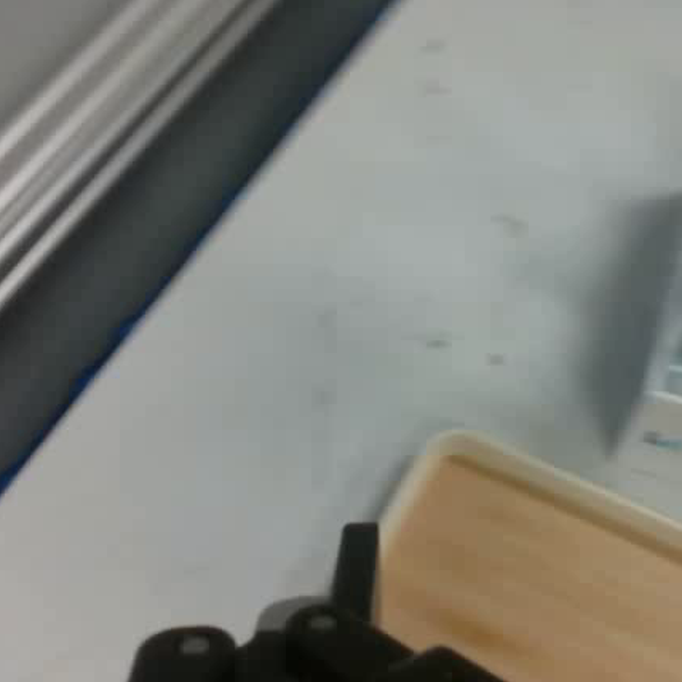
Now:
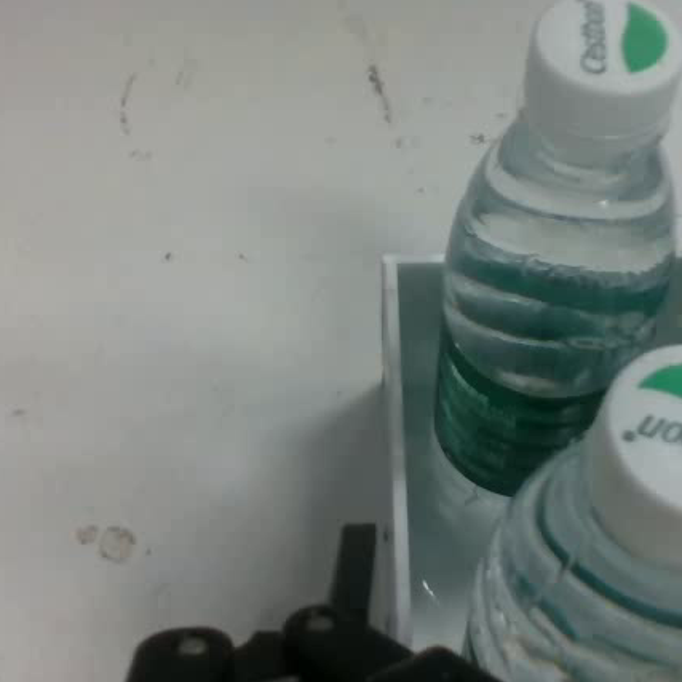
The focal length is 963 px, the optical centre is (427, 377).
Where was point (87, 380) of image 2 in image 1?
[481, 136]
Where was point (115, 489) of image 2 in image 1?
[487, 196]
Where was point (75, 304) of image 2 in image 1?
[481, 92]
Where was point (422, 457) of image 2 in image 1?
[666, 226]
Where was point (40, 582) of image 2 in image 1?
[441, 230]
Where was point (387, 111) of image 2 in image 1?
out of view
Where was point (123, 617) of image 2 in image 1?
[481, 259]
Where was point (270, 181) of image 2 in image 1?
[613, 47]
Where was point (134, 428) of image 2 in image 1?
[503, 168]
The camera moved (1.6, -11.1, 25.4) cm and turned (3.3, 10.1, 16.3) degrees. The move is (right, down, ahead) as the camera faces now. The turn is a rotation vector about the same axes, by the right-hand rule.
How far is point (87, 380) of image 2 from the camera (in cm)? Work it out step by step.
Same point in image 1: (481, 136)
Lens distortion: small
Corrected for the turn = (481, 136) rotated by (-3.3, -10.1, -16.3) degrees = (251, 210)
Parallax in y = 210 − 380 = -170 px
Pixels from centre = 210 − 377 = -167 px
Depth = (focal length × move down − pixels from centre × move ahead) ÷ parallax = (963 × (-11.1) − (-167) × 25.4) ÷ (-170) = (-10689.3 − (-4241.8)) ÷ (-170) = -6447.5 ÷ (-170) = 37.9 cm
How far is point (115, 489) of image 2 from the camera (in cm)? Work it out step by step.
Same point in image 1: (487, 196)
Lens distortion: small
Corrected for the turn = (487, 196) rotated by (-3.3, -10.1, -16.3) degrees = (274, 265)
Parallax in y = 265 − 489 = -224 px
Pixels from centre = 265 − 377 = -112 px
Depth = (focal length × move down − pixels from centre × move ahead) ÷ parallax = (963 × (-11.1) − (-112) × 25.4) ÷ (-224) = (-10689.3 − (-2844.8)) ÷ (-224) = -7844.5 ÷ (-224) = 35.0 cm
